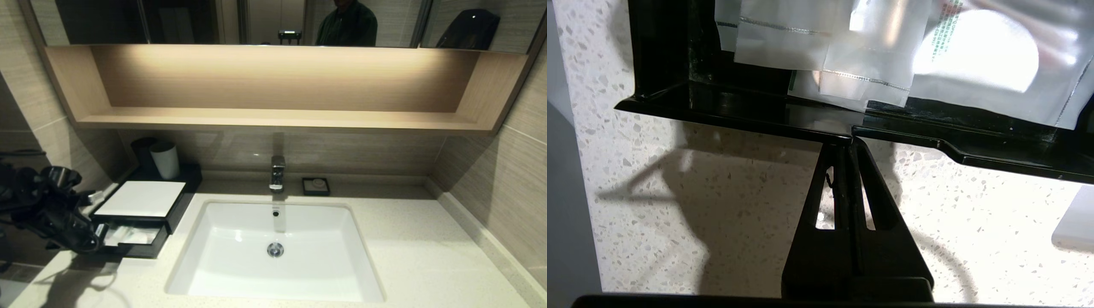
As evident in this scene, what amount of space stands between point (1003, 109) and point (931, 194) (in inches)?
2.67

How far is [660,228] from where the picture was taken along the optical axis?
0.610 ft

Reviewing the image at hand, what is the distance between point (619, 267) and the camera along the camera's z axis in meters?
0.198

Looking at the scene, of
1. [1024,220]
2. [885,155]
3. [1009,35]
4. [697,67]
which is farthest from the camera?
[1024,220]

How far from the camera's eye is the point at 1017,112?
137 mm

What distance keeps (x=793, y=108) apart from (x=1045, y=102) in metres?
0.122

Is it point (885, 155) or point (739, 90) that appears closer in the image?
point (739, 90)

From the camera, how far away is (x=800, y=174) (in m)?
0.172

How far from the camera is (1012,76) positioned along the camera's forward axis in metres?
0.128

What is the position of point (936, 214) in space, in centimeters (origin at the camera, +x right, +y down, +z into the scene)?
(7.8, 3.8, 18.8)

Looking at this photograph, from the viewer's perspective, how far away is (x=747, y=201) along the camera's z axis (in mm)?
179

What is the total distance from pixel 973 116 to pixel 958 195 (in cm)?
5.9

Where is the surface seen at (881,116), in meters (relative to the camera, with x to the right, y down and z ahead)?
(0.031, -0.021, 0.143)

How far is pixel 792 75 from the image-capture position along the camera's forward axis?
130 millimetres

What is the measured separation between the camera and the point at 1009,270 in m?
0.209

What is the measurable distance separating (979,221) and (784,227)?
0.440 feet

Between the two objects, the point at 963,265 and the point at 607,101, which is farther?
the point at 963,265

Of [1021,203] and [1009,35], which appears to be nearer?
[1009,35]

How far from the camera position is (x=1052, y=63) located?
0.125 m

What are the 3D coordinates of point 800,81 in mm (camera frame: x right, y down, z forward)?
(-10, -36, 128)

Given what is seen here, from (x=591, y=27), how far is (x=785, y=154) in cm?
11.5

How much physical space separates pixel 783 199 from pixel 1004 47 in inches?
5.59

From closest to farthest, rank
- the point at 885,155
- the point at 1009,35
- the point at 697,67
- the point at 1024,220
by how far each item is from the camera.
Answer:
the point at 1009,35, the point at 697,67, the point at 885,155, the point at 1024,220
